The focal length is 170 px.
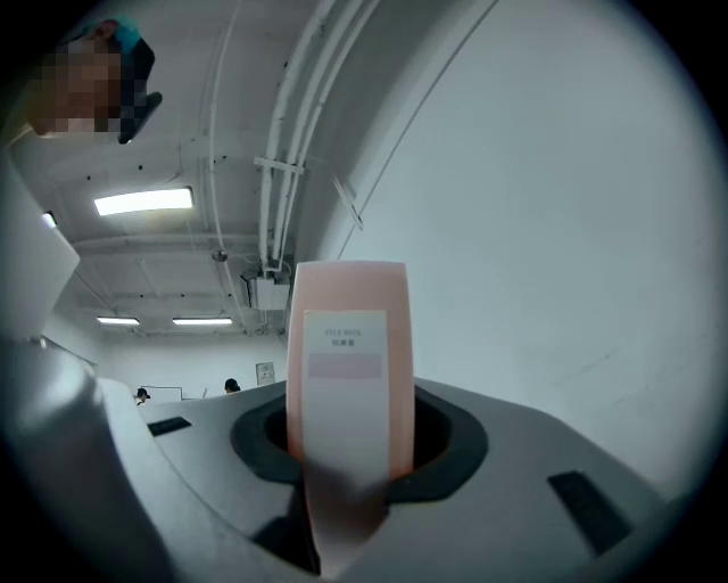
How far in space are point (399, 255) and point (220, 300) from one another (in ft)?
13.891

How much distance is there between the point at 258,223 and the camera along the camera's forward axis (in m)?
2.425

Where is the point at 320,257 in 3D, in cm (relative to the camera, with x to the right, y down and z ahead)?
(-48.2, -35.6, 194.3)

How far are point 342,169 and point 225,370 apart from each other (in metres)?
5.310

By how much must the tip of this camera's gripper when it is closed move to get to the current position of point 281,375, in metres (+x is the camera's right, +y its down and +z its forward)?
(-2.296, 2.436, 4.263)

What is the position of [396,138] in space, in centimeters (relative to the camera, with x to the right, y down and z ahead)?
(18.0, -78.2, 71.7)

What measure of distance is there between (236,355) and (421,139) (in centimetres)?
567.6

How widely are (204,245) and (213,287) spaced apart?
4.003ft

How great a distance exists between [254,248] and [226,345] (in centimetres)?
336.7

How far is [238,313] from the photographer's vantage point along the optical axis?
369.2 cm

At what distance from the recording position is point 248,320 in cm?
402.0

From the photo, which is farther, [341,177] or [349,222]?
[341,177]

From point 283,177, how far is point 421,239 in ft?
4.196

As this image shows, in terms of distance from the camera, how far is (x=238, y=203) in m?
2.024

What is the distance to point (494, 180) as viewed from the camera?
15.32 inches

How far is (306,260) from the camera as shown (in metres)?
2.537

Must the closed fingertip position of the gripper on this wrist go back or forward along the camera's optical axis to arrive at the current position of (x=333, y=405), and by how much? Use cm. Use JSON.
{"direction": "back", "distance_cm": 4.7}

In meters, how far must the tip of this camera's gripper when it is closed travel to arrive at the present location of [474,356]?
0.542

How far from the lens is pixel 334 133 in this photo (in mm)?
1516

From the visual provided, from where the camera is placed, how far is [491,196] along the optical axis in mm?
405

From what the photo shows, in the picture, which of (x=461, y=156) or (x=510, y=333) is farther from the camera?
(x=461, y=156)

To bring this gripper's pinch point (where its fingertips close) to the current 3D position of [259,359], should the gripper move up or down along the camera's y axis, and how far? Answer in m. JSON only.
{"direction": "down", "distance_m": 1.967}

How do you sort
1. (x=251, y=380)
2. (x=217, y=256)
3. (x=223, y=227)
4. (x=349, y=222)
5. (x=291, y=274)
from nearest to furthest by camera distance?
(x=349, y=222)
(x=217, y=256)
(x=223, y=227)
(x=291, y=274)
(x=251, y=380)

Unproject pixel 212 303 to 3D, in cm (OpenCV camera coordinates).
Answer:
(-347.3, 34.6, 324.0)

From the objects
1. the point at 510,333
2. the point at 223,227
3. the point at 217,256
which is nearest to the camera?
the point at 510,333

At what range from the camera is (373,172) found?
91.0 centimetres

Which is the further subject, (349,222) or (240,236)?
(240,236)
